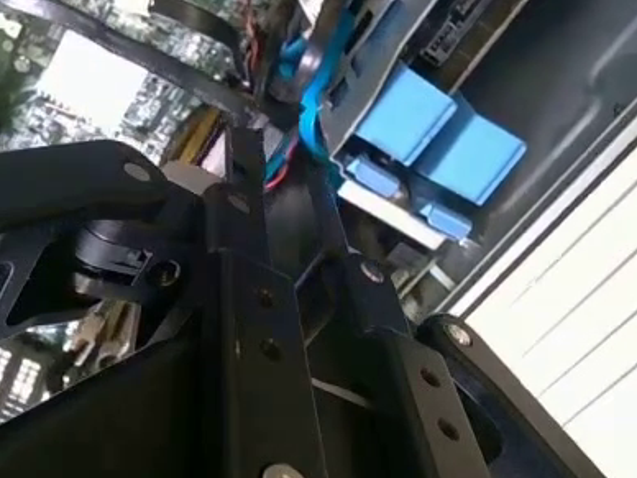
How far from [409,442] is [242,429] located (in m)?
0.02

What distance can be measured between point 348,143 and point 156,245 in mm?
125

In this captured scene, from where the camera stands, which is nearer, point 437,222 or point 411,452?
point 411,452

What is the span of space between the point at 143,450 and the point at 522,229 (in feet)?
0.60

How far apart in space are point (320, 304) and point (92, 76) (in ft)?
0.81

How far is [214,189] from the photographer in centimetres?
12.0

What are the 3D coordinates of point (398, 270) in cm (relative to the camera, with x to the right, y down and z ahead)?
(3.1, 1.2, 26.8)

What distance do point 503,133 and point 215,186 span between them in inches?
4.99

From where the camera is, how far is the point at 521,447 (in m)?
0.10

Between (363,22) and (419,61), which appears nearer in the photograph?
(419,61)

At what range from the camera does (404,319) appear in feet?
0.37

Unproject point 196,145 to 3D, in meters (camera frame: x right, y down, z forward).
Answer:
(-0.053, -0.041, 0.277)

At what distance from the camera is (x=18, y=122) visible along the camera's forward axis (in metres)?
0.33

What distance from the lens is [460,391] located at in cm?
11.2

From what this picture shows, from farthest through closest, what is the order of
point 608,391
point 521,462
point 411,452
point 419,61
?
point 608,391, point 419,61, point 521,462, point 411,452

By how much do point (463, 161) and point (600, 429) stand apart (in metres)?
0.40

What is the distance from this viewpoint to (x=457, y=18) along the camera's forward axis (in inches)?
7.89

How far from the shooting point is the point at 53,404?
68 millimetres

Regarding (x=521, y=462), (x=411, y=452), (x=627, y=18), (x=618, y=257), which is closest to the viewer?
(x=411, y=452)

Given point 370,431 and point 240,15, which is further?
point 240,15

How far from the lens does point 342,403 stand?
92mm

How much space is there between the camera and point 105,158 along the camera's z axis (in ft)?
0.34

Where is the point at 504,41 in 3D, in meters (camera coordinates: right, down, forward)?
(0.083, -0.089, 0.298)
